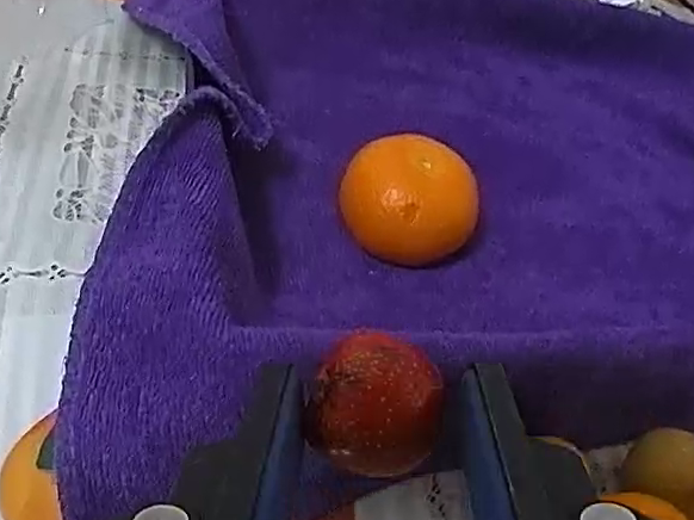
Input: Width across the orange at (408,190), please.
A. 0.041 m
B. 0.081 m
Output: A. 0.041 m
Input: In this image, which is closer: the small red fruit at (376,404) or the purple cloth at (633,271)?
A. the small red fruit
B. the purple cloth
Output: A. the small red fruit
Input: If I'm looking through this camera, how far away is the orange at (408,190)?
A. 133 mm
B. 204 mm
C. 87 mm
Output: B. 204 mm
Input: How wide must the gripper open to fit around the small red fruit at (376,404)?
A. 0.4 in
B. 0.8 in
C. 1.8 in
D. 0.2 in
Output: B. 0.8 in
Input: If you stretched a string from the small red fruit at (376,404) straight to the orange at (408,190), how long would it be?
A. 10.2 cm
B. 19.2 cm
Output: A. 10.2 cm
